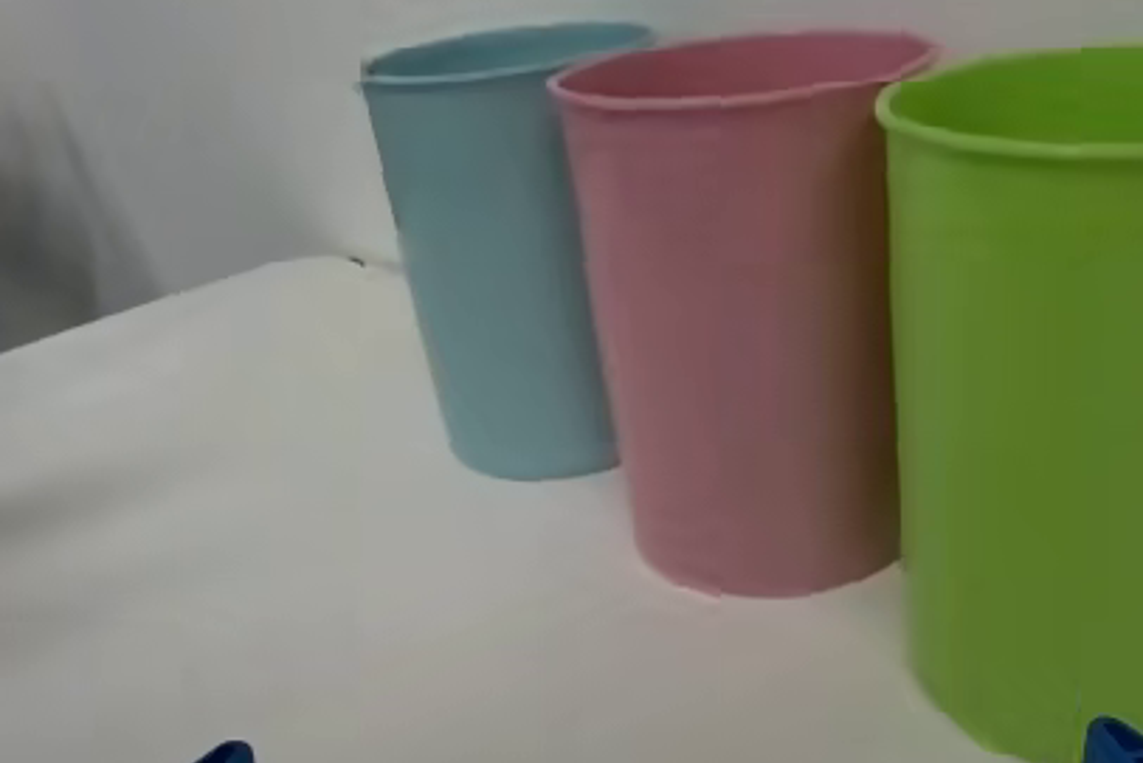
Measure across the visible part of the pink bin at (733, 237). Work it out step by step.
Physical size: about 26.3 cm
Edge pixels: (744, 38), (744, 592)
Apparent size = 592 - 38 = 554 px
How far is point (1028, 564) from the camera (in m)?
0.358
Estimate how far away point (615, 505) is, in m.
0.589
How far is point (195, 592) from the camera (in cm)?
55.5
